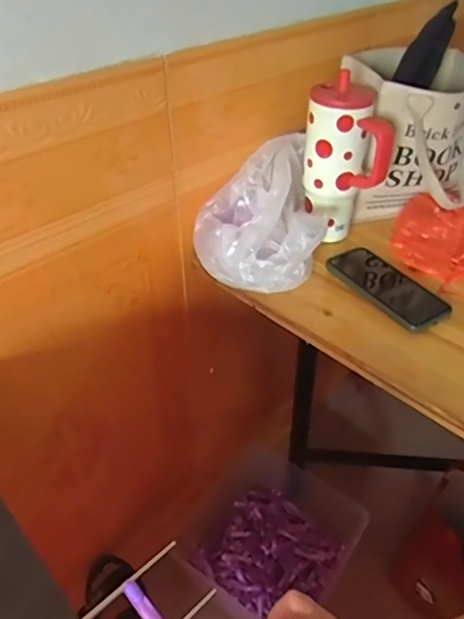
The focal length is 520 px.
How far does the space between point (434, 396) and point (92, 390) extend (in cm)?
47.3

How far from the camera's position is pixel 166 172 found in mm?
676

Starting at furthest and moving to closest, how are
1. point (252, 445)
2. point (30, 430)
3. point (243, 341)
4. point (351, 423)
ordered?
point (351, 423), point (252, 445), point (243, 341), point (30, 430)

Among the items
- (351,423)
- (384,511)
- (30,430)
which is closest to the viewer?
(30,430)

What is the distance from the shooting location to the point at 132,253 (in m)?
0.710

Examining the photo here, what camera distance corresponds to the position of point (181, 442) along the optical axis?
101.7 centimetres

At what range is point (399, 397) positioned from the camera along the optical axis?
0.574 metres

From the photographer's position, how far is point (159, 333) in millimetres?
827

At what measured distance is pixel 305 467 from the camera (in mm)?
1172

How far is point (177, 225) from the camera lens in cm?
73.9

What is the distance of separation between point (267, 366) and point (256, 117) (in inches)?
19.72

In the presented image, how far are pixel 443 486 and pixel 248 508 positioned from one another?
0.433 metres

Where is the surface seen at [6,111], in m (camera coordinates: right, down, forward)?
(-0.215, -0.190, 0.499)

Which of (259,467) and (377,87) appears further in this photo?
(259,467)

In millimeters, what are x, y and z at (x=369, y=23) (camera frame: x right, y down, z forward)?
(234, -487, 849)

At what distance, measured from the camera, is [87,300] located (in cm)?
68.8

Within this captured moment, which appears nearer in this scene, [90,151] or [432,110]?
[90,151]

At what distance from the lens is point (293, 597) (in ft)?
1.125

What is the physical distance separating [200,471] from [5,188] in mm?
733

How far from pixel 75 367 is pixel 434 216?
55.8 centimetres

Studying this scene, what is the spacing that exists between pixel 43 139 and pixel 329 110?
0.342 meters

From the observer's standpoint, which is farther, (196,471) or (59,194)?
(196,471)

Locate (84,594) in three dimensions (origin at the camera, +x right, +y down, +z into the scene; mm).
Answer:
(-251, 484, 948)
